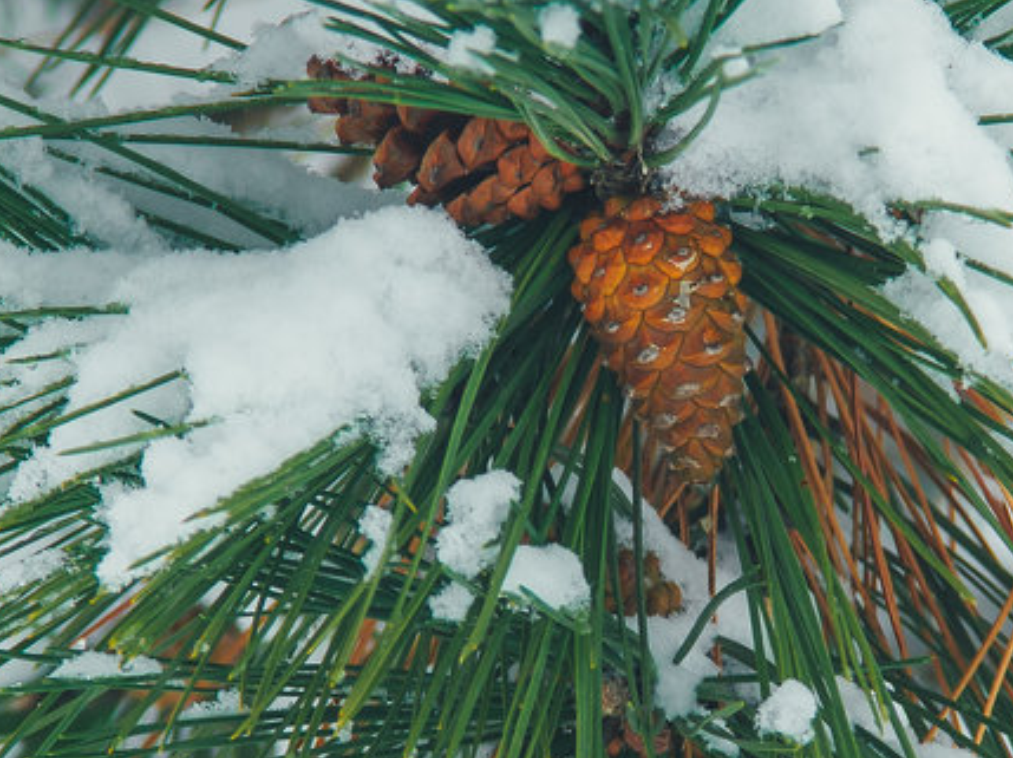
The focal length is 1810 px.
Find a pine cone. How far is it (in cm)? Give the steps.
Position in the image: (667, 329)
Edges: (638, 197), (695, 489)
Size in pixels = √((695 - 638)² + (489 - 197)²) = 298 px
True size ≈ 5.2 cm
Depth = focal length × true size / size in pixels = 1810 × 5.2 / 298 = 31.6 cm
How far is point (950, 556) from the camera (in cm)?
39.3
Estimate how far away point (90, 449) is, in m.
0.306
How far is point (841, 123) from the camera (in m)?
0.298
